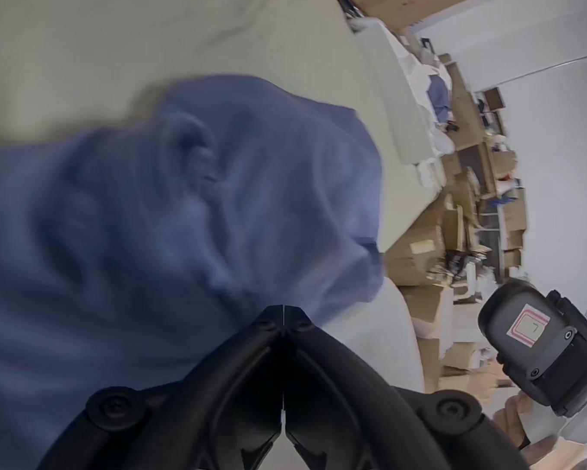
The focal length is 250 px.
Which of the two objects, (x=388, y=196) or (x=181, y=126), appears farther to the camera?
(x=388, y=196)

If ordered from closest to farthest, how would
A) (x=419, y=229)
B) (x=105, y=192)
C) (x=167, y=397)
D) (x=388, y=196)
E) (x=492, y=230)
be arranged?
(x=167, y=397)
(x=105, y=192)
(x=388, y=196)
(x=419, y=229)
(x=492, y=230)

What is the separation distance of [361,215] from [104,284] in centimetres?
14.7

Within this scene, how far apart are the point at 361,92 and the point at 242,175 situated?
0.305 metres

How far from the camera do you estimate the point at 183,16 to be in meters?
0.120

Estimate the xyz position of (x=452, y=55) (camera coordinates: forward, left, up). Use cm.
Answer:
(165.8, -163.3, 172.2)

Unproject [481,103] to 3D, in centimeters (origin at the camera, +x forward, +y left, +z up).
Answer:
(166.7, -183.4, 118.3)

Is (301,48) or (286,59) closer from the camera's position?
(286,59)

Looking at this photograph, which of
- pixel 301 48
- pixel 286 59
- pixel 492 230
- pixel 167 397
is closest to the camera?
pixel 167 397

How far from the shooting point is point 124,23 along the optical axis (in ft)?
0.291

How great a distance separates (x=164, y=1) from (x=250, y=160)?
15.8cm

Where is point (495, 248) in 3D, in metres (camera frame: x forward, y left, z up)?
(2.195, -2.295, -0.234)

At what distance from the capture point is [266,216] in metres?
0.114

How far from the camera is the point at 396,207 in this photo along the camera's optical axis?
0.337 m

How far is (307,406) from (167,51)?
0.659ft

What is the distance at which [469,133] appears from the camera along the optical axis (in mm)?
1046

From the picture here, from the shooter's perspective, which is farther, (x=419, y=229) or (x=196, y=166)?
(x=419, y=229)

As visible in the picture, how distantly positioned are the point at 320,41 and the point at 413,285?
124.8cm

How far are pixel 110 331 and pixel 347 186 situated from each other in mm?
147

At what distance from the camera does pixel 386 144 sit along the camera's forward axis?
34.5cm

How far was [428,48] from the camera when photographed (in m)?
0.931

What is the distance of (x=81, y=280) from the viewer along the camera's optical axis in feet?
0.256

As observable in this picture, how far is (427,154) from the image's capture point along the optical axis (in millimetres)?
372
